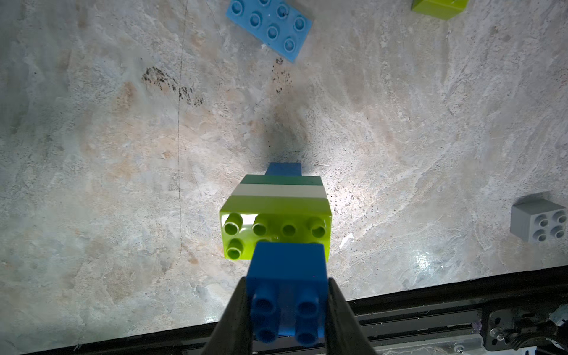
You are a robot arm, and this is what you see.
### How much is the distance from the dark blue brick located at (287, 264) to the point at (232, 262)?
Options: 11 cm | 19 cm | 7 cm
19 cm

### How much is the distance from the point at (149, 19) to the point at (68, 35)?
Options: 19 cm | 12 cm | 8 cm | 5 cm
8 cm

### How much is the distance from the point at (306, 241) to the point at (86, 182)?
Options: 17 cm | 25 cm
25 cm

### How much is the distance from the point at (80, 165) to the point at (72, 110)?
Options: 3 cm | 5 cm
5 cm

